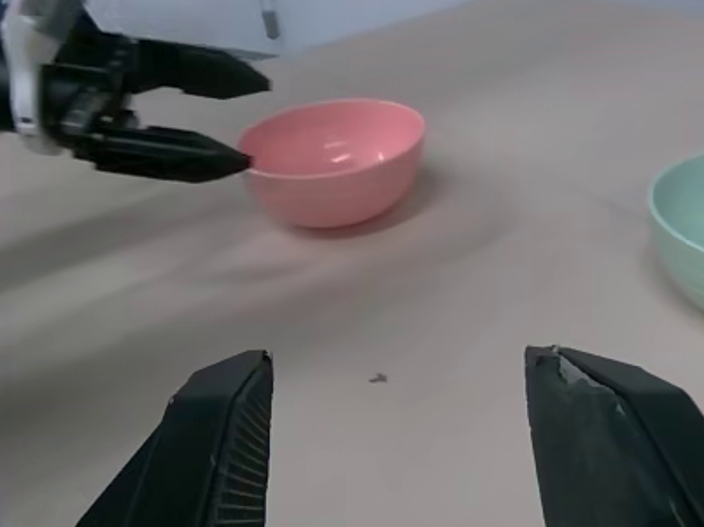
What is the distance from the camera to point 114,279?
0.408 meters

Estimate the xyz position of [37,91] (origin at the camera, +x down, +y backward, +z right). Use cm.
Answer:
(-8.1, -32.4, -14.8)

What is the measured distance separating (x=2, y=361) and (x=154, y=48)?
0.183 m

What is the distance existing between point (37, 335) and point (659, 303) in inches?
12.61

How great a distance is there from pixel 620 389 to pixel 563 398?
12mm

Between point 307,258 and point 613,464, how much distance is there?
1.109ft

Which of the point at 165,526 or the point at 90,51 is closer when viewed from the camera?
the point at 165,526

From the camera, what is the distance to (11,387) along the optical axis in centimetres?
33.9

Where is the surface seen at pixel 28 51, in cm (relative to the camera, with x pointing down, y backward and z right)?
(-9.7, -31.6, -14.8)

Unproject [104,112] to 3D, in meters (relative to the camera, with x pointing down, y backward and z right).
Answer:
(-0.072, -0.332, -0.119)

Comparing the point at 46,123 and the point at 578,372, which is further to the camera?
the point at 46,123

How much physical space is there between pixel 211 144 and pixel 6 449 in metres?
0.171

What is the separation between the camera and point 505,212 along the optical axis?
1.386 ft

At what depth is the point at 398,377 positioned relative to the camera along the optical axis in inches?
12.29

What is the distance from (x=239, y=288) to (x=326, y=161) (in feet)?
0.458

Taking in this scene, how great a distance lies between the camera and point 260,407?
89 mm

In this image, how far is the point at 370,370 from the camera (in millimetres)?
318

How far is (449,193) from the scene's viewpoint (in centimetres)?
44.9

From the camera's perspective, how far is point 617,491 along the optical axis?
0.070 metres

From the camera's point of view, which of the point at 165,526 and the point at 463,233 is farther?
the point at 463,233

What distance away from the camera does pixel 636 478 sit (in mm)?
66
